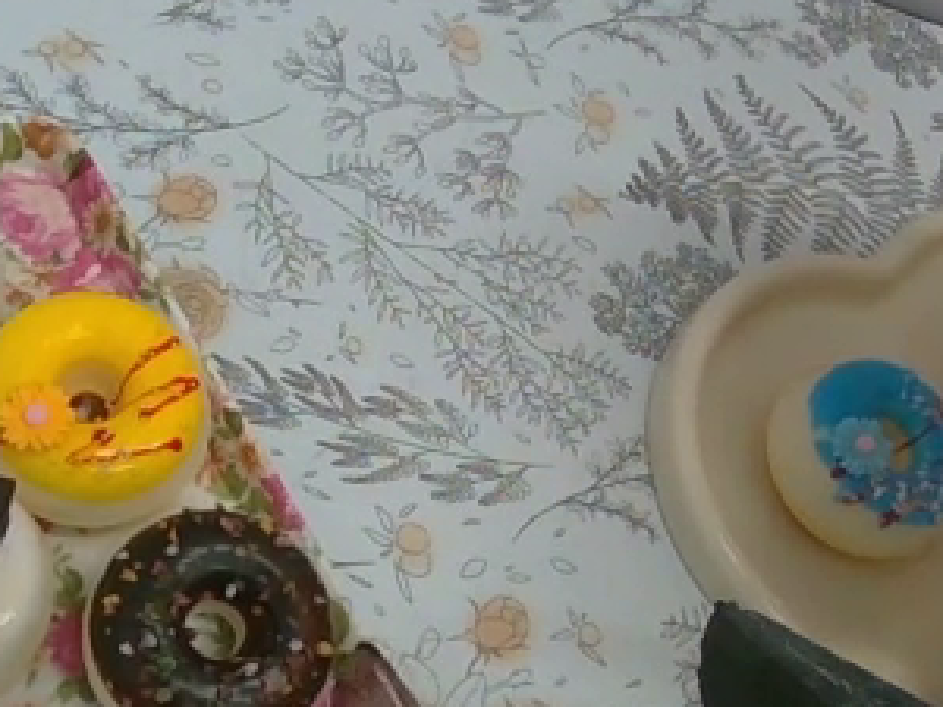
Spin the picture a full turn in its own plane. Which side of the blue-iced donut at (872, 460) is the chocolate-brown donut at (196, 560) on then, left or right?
Left.
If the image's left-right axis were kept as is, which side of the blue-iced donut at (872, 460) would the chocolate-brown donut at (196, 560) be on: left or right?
Left.
